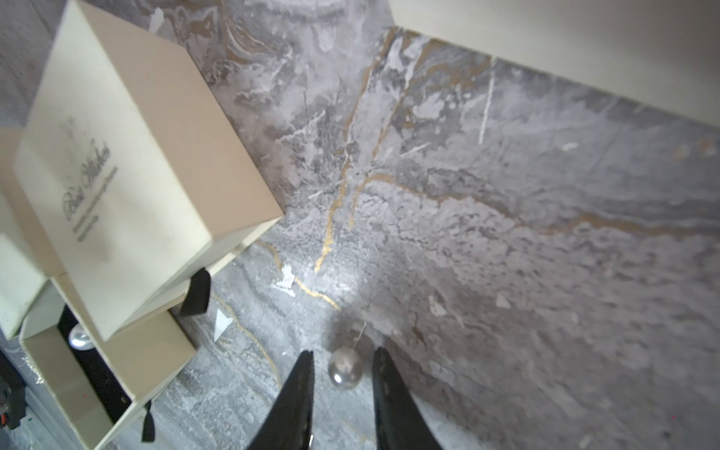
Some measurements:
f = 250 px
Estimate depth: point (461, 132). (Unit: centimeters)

7.5 centimeters

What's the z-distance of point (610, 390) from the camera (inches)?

2.8 inches

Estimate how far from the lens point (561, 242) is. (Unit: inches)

2.8 inches

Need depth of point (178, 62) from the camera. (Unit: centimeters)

9.8 centimeters

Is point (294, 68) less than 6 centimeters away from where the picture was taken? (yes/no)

no

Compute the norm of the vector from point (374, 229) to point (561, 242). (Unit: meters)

0.054 meters

